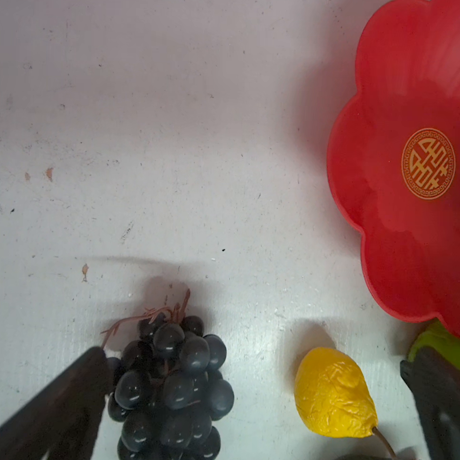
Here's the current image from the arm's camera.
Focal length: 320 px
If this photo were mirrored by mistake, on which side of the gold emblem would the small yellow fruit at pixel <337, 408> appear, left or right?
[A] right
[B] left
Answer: A
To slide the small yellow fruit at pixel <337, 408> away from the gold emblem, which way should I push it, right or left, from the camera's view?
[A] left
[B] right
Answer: A
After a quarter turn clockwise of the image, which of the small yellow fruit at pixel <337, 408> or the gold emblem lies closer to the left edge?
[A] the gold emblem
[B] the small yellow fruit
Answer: B
